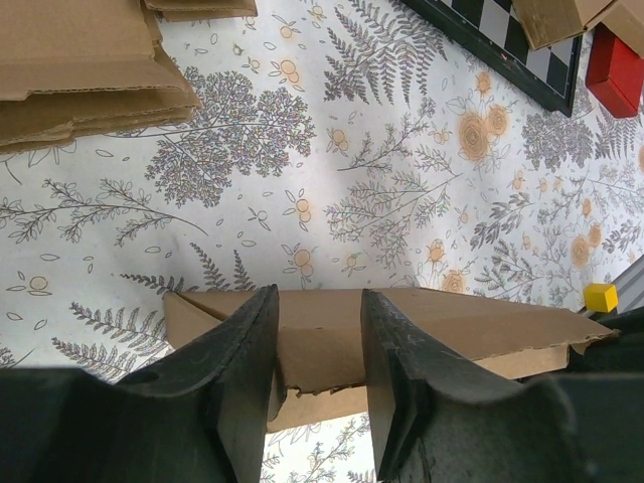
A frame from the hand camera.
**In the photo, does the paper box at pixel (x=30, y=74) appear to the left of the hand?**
yes

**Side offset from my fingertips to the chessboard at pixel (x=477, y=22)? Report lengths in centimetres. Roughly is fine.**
Approximately 13 centimetres right.

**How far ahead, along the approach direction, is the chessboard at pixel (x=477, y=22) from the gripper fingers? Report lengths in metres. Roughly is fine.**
Close to 0.31 metres.

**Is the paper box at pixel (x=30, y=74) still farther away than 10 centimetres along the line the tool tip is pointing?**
no

